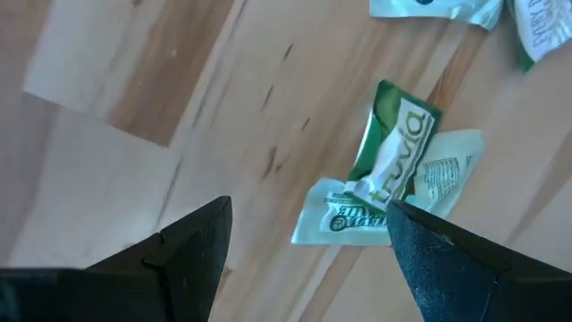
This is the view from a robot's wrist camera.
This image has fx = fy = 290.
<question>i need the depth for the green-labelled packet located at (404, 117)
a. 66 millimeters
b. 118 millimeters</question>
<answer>b.</answer>
